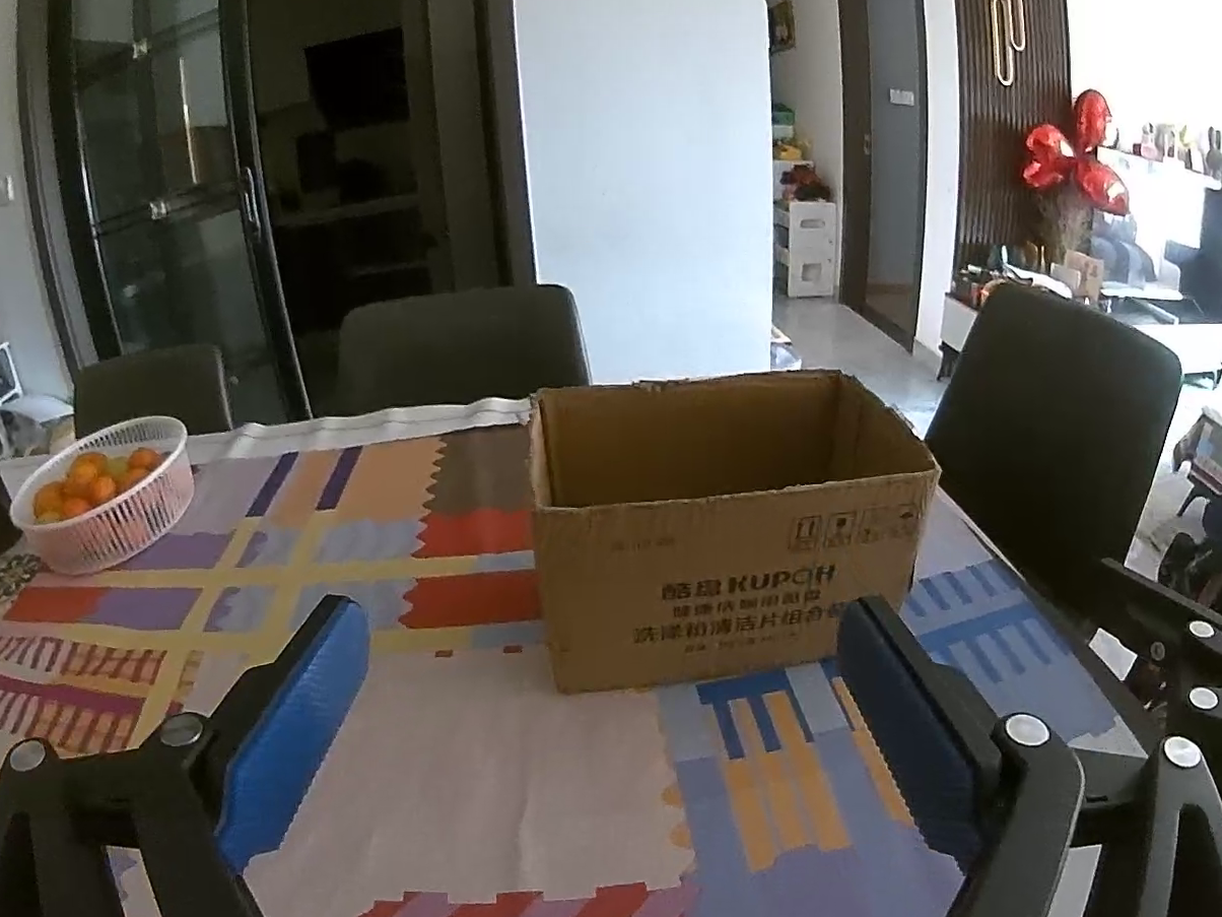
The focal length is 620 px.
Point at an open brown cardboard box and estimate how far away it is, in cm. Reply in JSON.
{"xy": [728, 540], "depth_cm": 32.0}
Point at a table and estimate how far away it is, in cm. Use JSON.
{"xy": [475, 772], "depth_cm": 32.6}
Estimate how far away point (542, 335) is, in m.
0.892
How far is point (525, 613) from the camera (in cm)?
45.0
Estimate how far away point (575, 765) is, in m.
0.330
